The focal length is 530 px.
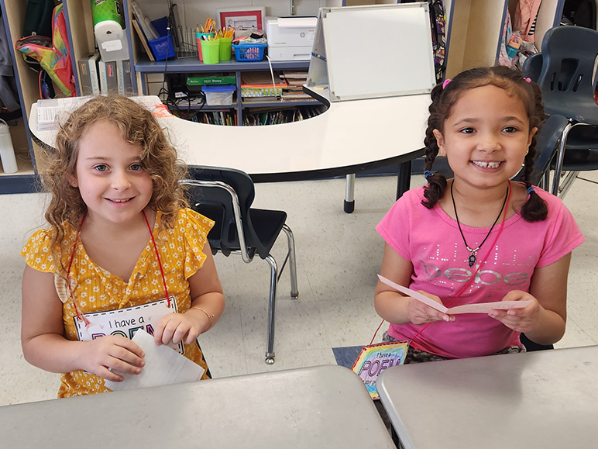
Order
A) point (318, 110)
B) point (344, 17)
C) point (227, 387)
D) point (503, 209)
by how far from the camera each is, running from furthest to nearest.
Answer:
1. point (318, 110)
2. point (344, 17)
3. point (503, 209)
4. point (227, 387)

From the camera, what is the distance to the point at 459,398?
27.4 inches

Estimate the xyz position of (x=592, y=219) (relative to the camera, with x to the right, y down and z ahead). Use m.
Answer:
(1.65, -0.03, 2.95)

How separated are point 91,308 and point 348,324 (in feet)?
4.18

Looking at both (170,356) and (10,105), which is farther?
(10,105)

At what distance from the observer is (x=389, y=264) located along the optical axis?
116 centimetres

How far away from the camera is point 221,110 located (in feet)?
11.3

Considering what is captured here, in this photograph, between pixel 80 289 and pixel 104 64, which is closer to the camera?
pixel 80 289

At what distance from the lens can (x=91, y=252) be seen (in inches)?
40.0

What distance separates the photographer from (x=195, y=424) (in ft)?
2.17

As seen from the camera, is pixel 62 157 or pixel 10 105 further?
pixel 10 105

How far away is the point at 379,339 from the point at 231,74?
7.03ft

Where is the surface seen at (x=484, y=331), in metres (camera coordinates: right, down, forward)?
(0.40, 0.23, 1.12)

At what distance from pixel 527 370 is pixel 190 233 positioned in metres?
0.67

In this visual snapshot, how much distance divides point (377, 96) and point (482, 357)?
6.16 feet

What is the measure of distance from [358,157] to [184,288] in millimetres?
947

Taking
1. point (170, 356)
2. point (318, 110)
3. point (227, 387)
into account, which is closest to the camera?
point (227, 387)

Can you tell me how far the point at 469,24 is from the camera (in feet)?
12.4

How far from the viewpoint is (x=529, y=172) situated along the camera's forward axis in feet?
3.78

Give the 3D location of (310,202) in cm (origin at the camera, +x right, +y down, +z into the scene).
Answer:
(7, -13, 316)

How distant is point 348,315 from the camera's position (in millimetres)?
2169

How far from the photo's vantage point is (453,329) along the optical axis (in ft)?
3.72

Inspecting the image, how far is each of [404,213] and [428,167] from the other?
154mm
